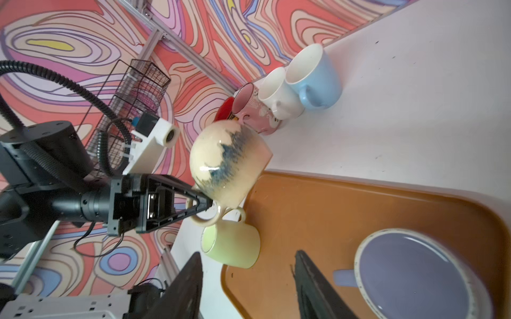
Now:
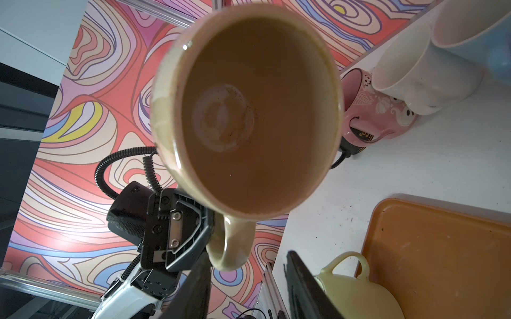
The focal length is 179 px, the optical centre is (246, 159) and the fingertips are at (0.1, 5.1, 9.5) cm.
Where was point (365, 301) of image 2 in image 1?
[240, 235]
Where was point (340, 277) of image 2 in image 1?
[228, 221]
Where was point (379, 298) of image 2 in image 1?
[248, 233]
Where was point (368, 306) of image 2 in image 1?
[242, 235]
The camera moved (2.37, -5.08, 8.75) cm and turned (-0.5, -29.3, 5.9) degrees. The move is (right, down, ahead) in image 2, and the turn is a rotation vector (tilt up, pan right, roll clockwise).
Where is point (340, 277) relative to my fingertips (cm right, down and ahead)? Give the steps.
Same point in image 1: (228, 221)
Lens distortion: small
Corrected for the turn = (228, 221) rotated by (0.5, 29.3, -5.9) degrees = (331, 222)
Parallax in y = 222 - 277 = -55 px
Pixels from centre = 222 - 159 = 63 px
Depth = (focal length * move down - pixels from centre * move ahead) / parallax = (179 * (-5.08) - 63 * 8.75) / (-55) = (-909.32 - 551.25) / (-55) = -1460.57 / (-55) = 26.6 cm
Right of the camera: about 14.0 cm
Down from the camera: about 16.4 cm
Offset = (right, down, depth) - fingertips = (14.0, 16.4, 26.6) - (0.1, 5.1, 9.5) = (13.9, 11.3, 17.1) cm
Between the fingers? no
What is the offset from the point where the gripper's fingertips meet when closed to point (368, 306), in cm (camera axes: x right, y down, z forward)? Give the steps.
Same point in image 1: (242, 235)
Lens distortion: small
Corrected for the turn = (242, 235) rotated by (0.5, 29.3, -5.9) degrees = (351, 239)
Parallax in y = 239 - 306 = -67 px
Pixels from centre = 239 - 159 = 80 px
Depth = (focal length * move down - pixels from centre * move ahead) / parallax = (179 * (-5.08) - 80 * 8.75) / (-67) = (-909.32 - 700) / (-67) = -1609.32 / (-67) = 24.0 cm
Right of the camera: about 16.4 cm
Down from the camera: about 18.4 cm
Offset = (right, down, depth) - fingertips = (16.4, 18.4, 24.0) - (0.1, 5.1, 9.5) = (16.3, 13.3, 14.5) cm
Between the fingers? no
